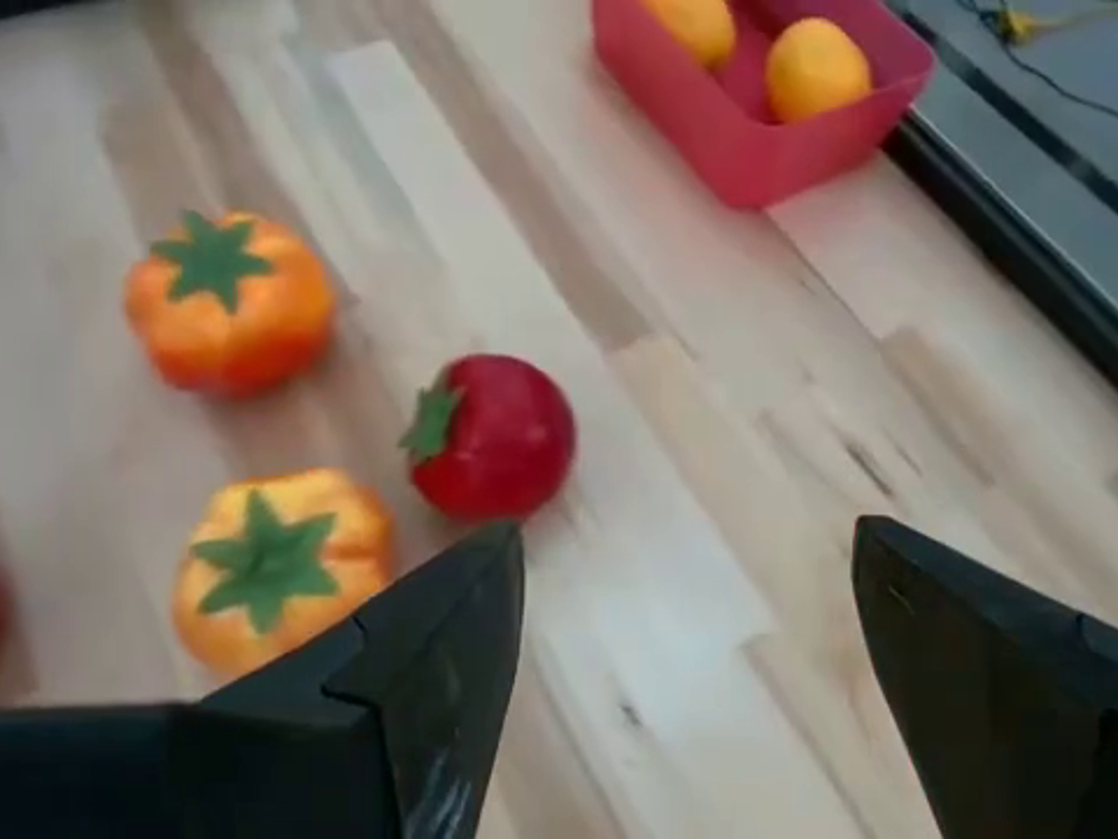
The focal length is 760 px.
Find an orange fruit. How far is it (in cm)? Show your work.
Position in the image: (821, 80)
Edge pixels: (767, 82), (860, 49)
Apparent span = √((860 - 767)² + (82 - 49)²) = 99 px
Physical span ≈ 5.2 cm
Distance = focal length · physical span / apparent span = 760 · 5.2 / 99 = 39.9 cm
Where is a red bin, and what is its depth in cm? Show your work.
Position in the image: (758, 159)
Edge pixels: (637, 103), (909, 103)
Apparent span = 909 - 637 = 272 px
Physical span ≈ 15.3 cm
Distance = focal length · physical span / apparent span = 760 · 15.3 / 272 = 42.8 cm
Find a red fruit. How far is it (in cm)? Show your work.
Position in the image: (487, 441)
Edge pixels: (404, 436), (574, 436)
Apparent span = 574 - 404 = 170 px
Physical span ≈ 6.7 cm
Distance = focal length · physical span / apparent span = 760 · 6.7 / 170 = 30.0 cm
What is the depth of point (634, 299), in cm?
39.4
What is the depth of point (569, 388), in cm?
36.6
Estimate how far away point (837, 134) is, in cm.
39.8
